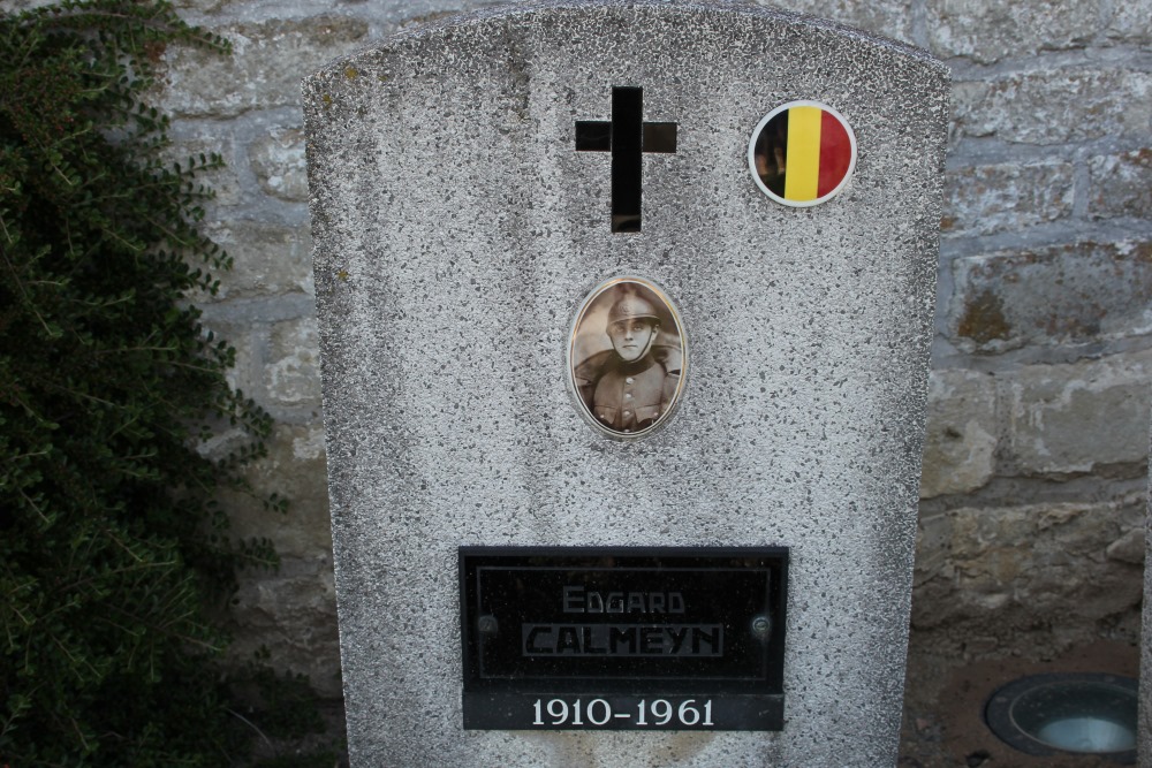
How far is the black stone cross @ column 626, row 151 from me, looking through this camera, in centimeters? Approximately 109.5 cm
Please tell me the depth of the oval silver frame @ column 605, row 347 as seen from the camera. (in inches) Approximately 44.3 in
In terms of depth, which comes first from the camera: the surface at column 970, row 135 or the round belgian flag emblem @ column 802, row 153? The round belgian flag emblem @ column 802, row 153
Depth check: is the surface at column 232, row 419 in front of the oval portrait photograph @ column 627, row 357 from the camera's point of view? No
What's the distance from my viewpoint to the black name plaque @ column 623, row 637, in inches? Approximately 47.4 in
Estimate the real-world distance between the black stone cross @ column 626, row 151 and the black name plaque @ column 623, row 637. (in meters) Approximately 0.379 m
